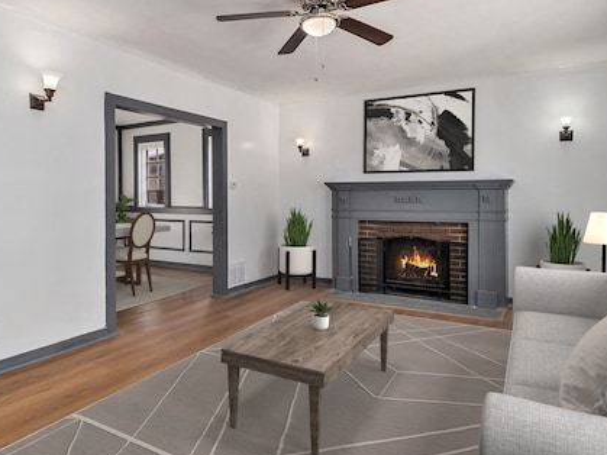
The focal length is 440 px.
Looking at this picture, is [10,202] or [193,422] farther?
[10,202]

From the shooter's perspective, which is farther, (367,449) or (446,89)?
(446,89)

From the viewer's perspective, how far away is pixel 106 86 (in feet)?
11.6

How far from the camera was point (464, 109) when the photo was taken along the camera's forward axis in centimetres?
511

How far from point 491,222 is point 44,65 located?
4493 mm

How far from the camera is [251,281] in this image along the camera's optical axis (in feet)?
18.5

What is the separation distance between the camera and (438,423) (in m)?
2.41

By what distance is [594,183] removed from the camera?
186 inches

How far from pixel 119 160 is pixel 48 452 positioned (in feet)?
21.2

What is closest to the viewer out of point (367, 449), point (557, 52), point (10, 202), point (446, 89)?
point (367, 449)

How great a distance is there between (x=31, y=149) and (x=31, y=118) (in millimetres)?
228

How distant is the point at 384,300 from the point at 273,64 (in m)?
2.86

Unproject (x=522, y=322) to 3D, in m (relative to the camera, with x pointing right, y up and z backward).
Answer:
(1.25, -0.54, -2.75)

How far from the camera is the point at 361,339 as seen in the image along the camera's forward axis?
248cm

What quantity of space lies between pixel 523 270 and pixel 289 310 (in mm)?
2276

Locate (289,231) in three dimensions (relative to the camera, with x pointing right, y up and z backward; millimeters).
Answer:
(-207, -40, -5717)

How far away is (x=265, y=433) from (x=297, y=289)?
3478 mm

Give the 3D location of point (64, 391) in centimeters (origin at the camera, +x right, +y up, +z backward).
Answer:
(-146, -100, -261)

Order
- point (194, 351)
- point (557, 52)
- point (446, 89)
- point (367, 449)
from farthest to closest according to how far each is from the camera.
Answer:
point (446, 89) > point (557, 52) > point (194, 351) > point (367, 449)

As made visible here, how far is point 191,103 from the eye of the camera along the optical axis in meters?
4.48

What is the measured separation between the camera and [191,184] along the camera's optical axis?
6.90 meters

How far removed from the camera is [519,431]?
1.09 m

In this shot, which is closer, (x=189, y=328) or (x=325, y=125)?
(x=189, y=328)
